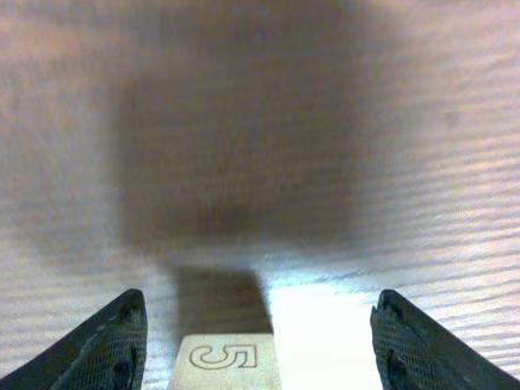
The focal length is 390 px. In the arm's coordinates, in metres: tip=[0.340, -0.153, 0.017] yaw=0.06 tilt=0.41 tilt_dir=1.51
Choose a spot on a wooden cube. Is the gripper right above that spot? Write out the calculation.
Wooden cube: at (224, 360)
Where the gripper would land: (249, 276)
Error right in the picture ≈ -0.007 m
Error up in the picture ≈ -0.020 m
Picture right, in the arm's axes = (cos(yaw), sin(yaw)) = (cos(0.06), sin(0.06)) = (0.998, 0.060)
Picture up, in the arm's axes = (-sin(yaw), cos(yaw)) = (-0.060, 0.998)
Move = error right × picture right + error up × picture up = -0.007 × (0.998, 0.060) + (-0.020) × (-0.060, 0.998) = (-0.006, -0.020) m
New position = tip + move = (0.340, -0.153) + (-0.006, -0.020) = (0.334, -0.173) m
Distance to move = √((-0.006)² + (-0.020)²) = 0.021 m
Lined up (within 0.02 m)? 0.021 ≥ 0.02, so no
